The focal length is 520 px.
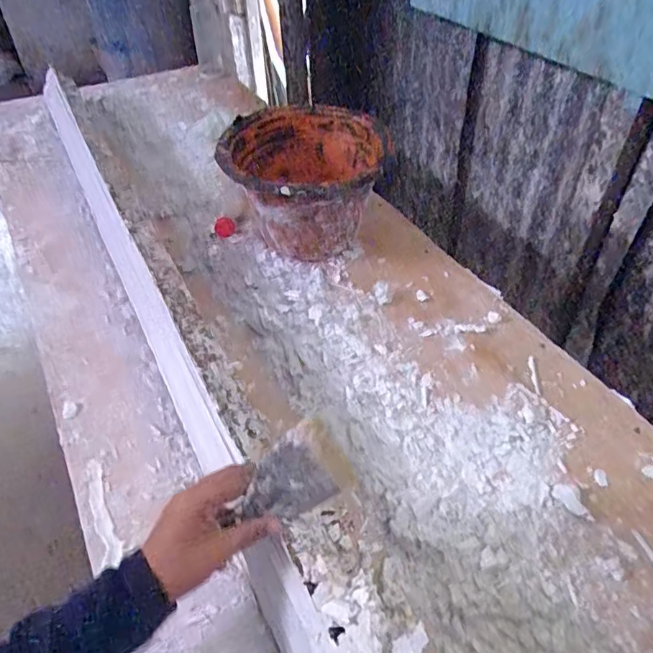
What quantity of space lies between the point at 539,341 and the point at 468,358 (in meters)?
0.11

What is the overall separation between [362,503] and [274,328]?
0.885 ft

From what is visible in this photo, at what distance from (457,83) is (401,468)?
1.16 m

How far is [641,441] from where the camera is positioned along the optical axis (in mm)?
587

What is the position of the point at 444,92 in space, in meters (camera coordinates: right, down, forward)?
(0.324, -0.645, 1.438)

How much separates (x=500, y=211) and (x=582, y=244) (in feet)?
1.05

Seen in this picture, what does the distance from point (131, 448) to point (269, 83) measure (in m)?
2.17

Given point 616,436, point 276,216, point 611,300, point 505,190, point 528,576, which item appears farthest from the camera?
point 505,190

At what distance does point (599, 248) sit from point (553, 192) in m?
0.20

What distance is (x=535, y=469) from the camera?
0.56 m

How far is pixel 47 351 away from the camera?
695mm

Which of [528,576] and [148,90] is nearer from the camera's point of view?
[528,576]

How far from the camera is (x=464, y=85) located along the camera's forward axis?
1.33 meters

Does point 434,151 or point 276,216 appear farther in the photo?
point 434,151

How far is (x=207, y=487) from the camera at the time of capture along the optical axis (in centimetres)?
40.6

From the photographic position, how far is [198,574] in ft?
1.31

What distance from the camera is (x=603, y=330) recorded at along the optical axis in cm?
115.6

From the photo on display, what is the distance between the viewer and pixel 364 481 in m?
0.54

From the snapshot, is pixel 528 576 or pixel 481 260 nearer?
pixel 528 576

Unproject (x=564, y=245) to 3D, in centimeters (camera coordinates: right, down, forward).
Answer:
(51.5, -17.5, 113.2)

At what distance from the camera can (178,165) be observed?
3.693 feet

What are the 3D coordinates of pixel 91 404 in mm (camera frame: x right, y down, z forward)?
(-286, 95, 635)

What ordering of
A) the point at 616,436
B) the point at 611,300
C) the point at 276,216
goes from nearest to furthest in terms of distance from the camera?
the point at 616,436 < the point at 276,216 < the point at 611,300
